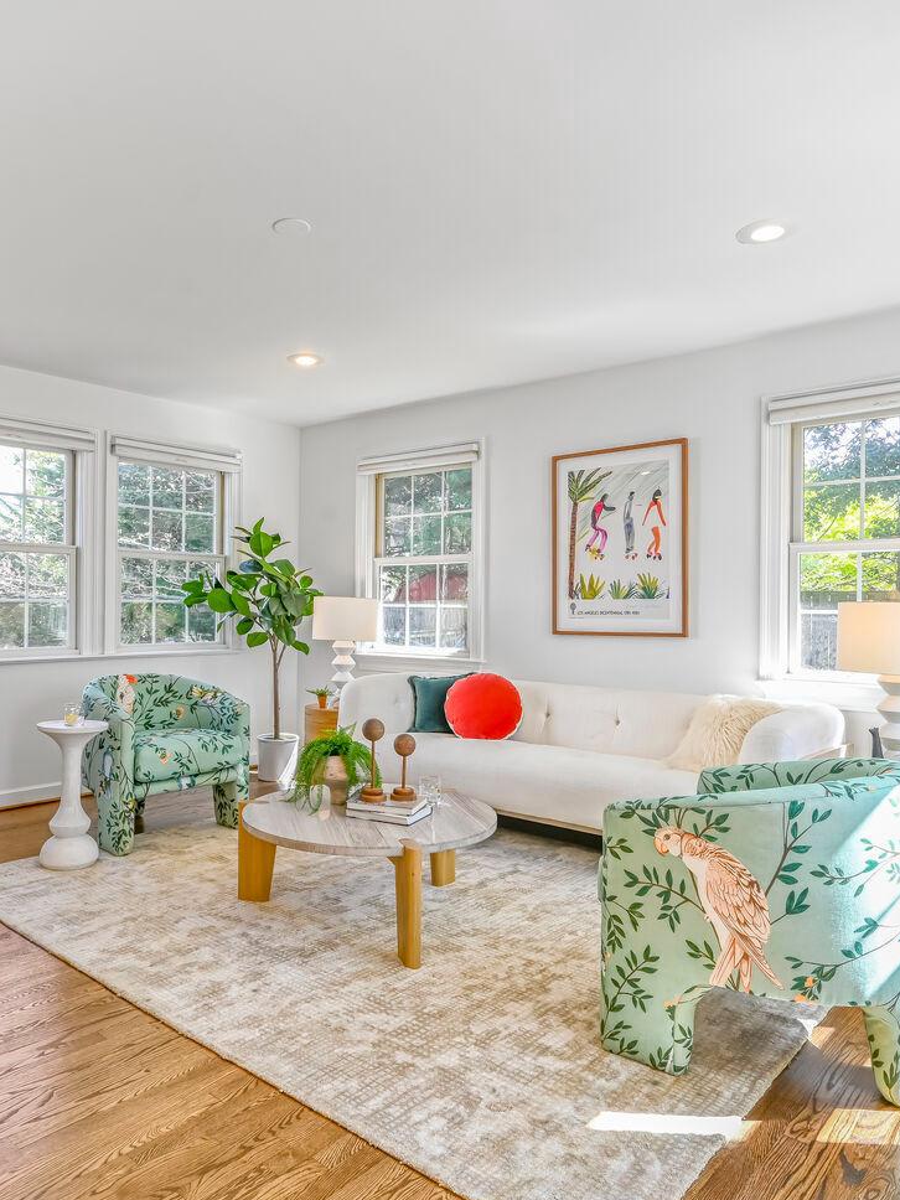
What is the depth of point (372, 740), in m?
3.065
